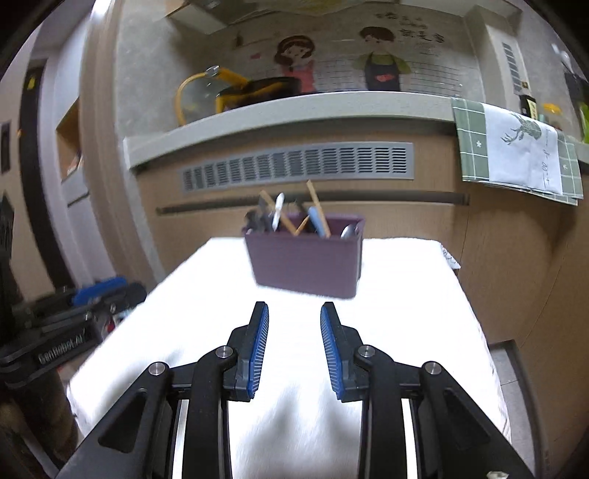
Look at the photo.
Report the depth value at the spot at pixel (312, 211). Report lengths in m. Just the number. 0.367
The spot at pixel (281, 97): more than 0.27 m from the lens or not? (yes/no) Yes.
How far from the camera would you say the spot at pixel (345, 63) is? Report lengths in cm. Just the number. 73.5
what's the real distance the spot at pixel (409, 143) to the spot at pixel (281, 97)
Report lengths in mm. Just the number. 469
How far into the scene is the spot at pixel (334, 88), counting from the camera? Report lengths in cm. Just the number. 81.0
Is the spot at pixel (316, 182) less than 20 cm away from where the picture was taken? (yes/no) No.
